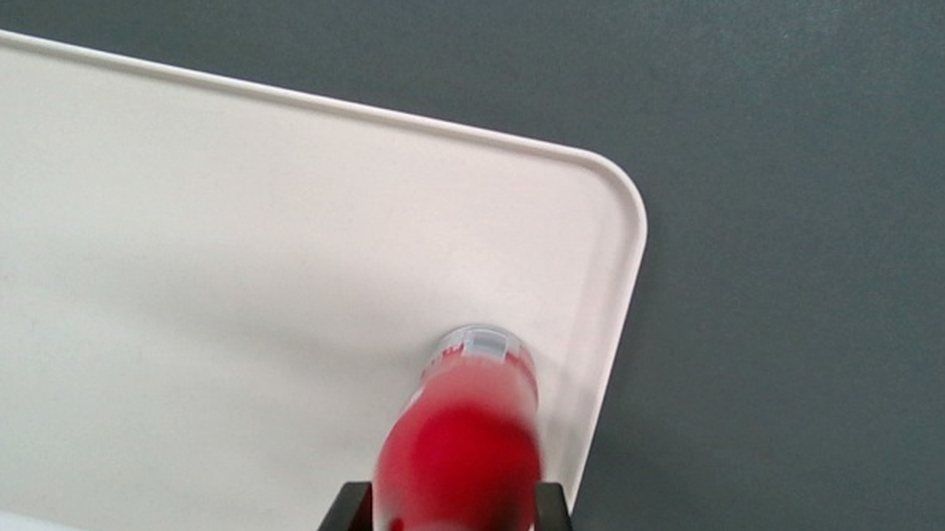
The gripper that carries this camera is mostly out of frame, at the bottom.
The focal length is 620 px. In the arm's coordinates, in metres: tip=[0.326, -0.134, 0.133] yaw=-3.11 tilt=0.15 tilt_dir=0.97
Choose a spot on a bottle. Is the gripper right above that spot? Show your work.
Bottle: at (459, 462)
Going straight down, the gripper lands at: (487, 347)
Error right in the picture ≈ 0.005 m (as if seen from straight overhead; perspective puts the point's pixel left of the landing spot)
Error up in the picture ≈ 0.018 m (as if seen from straight overhead; perspective puts the point's pixel below the landing spot)
Picture right, in the arm's axes = (cos(yaw), sin(yaw)) = (cos(-3.11), sin(-3.11)) = (-1.000, -0.032)
Picture up, in the arm's axes = (-sin(yaw), cos(yaw)) = (0.032, -1.000)
Move = error right × picture right + error up × picture up = 0.005 × (-1.000, -0.032) + 0.018 × (0.032, -1.000) = (-0.004, -0.018) m
Target = tip + move = (0.326, -0.134) + (-0.004, -0.018) = (0.322, -0.152) m
Length of the move = √((-0.004)² + (-0.018)²) = 0.018 m
Lined up (within 0.02 m)? 0.018 < 0.02, so yes
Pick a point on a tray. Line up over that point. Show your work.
Tray: at (202, 286)
Going straight down, the gripper lands at: (487, 347)
Error right in the picture ≈ -0.132 m
Error up in the picture ≈ 0.029 m
Picture right, in the arm's axes = (cos(yaw), sin(yaw)) = (cos(-3.11), sin(-3.11)) = (-1.000, -0.032)
Picture up, in the arm's axes = (-sin(yaw), cos(yaw)) = (0.032, -1.000)
Move = error right × picture right + error up × picture up = -0.132 × (-1.000, -0.032) + 0.029 × (0.032, -1.000) = (0.133, -0.025) m
Target = tip + move = (0.326, -0.134) + (0.133, -0.025) = (0.459, -0.159) m
Length of the move = √(0.133² + (-0.025)²) = 0.135 m
Lined up already (within 0.02 m)? 0.135 ≥ 0.02, so no
